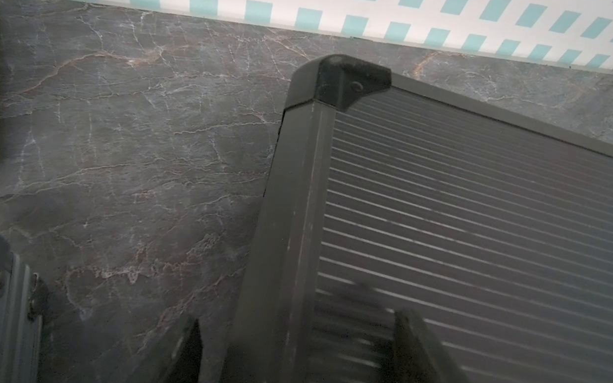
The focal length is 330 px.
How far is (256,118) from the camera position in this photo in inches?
10.35

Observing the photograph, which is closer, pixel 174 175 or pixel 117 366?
pixel 117 366

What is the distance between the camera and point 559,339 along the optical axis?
0.401 feet

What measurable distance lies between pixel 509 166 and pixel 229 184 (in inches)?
6.45

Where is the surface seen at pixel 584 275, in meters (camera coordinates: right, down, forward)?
(0.110, 0.030, 0.141)

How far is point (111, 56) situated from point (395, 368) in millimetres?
286

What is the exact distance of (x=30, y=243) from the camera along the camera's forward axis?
17.7 centimetres

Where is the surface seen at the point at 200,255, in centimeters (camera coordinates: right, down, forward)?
(-6.3, 3.4, 19.9)

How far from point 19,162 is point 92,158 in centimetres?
3.9

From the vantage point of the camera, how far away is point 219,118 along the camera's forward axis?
0.830 ft

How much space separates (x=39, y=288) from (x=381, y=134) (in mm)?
172

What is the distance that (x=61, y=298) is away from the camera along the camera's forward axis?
0.557 ft

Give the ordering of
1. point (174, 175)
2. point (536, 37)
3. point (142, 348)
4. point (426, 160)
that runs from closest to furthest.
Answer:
point (426, 160) → point (142, 348) → point (174, 175) → point (536, 37)

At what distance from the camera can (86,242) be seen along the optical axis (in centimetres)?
18.5

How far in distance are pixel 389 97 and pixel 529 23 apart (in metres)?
0.423

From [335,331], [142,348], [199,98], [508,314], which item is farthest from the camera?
[199,98]

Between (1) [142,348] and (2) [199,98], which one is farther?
(2) [199,98]

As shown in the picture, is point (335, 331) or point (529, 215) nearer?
point (335, 331)

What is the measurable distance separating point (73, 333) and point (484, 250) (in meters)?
0.187

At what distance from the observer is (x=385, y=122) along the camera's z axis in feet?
0.501

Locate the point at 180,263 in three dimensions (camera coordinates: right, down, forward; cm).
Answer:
(-7.2, 3.7, 19.4)

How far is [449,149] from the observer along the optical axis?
159mm

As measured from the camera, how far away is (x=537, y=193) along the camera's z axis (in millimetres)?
160
